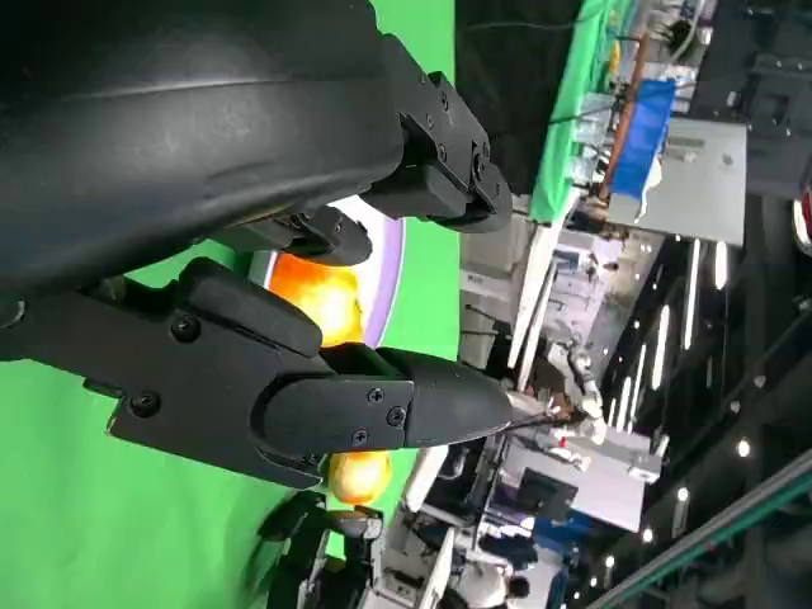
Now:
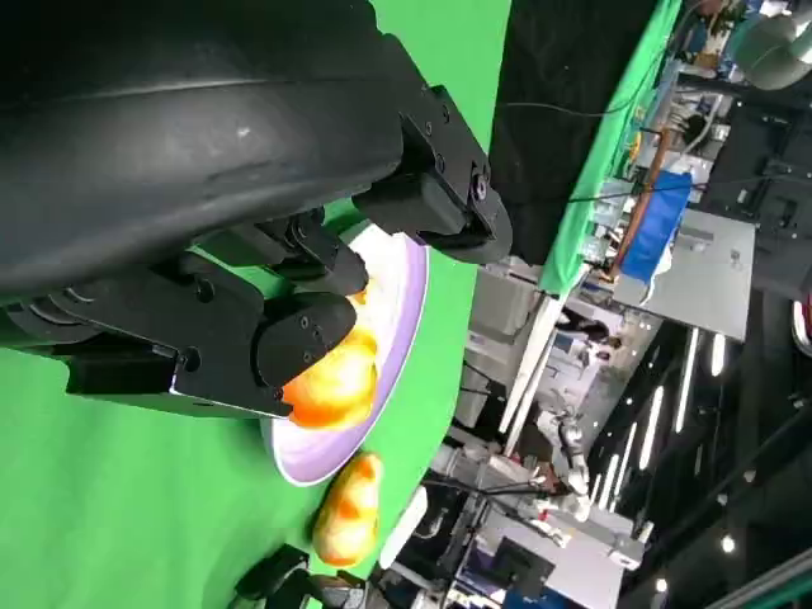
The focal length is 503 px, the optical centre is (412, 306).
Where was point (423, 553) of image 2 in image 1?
[450, 493]
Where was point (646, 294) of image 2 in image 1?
[639, 211]
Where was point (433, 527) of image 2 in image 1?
[457, 467]
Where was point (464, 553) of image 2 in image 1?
[490, 488]
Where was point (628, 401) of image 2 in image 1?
[636, 325]
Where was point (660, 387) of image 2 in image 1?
[666, 307]
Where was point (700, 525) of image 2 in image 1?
[716, 434]
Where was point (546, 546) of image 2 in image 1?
[567, 471]
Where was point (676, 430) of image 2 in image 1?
[686, 347]
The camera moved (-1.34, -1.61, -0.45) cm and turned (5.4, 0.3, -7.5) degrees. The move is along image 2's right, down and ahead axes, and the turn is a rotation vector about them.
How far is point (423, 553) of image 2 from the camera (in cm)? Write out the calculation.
Same point in image 1: (450, 493)
Lens distortion: small
Without the rotation = (450, 493) rotated by (-5.4, -0.3, 7.5) degrees = (420, 552)
Shift in x = 420 - 423 = -3 px, too small to triangulate
Depth ≈ 328.9 cm
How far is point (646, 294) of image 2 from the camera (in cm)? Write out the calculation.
Same point in image 1: (639, 211)
Lens distortion: small
Without the rotation = (639, 211) rotated by (-5.4, -0.3, 7.5) degrees = (641, 289)
Shift in x = 641 - 646 = -5 px, too small to triangulate
Depth ≈ 122.3 cm
